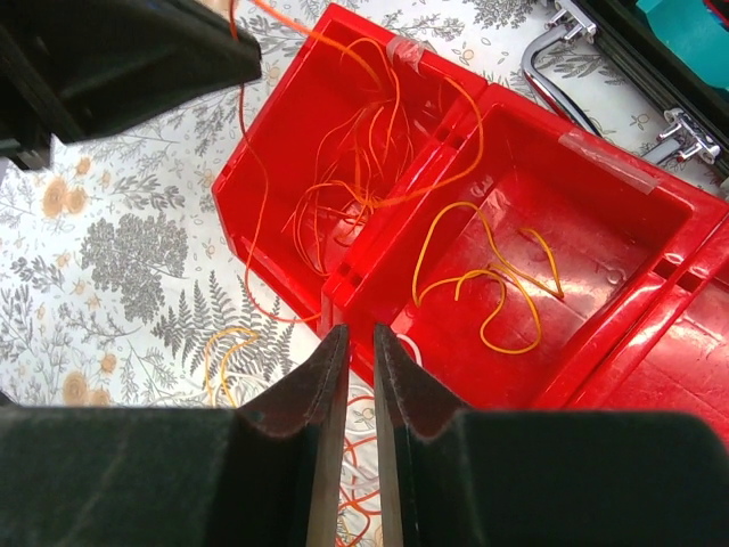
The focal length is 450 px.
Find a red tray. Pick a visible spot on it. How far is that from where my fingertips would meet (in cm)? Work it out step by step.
Where the fingertips would meet: at (360, 336), depth ≈ 14.9 cm
Red tray: at (621, 222), depth ≈ 24.0 cm
Ahead = object depth − fingertip depth = 24.0 − 14.9 = 9.1 cm
Right of the fingertips ≈ 14.0 cm
Down from the fingertips ≈ -4.9 cm
Distance = √(ahead² + right² + down²) = √(9.1² + 14.0² + (-4.9)²) = 17.4 cm
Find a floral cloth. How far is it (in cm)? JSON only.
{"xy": [120, 272], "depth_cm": 44.0}
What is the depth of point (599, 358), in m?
0.19
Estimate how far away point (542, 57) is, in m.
0.29
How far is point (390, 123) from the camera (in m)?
0.32
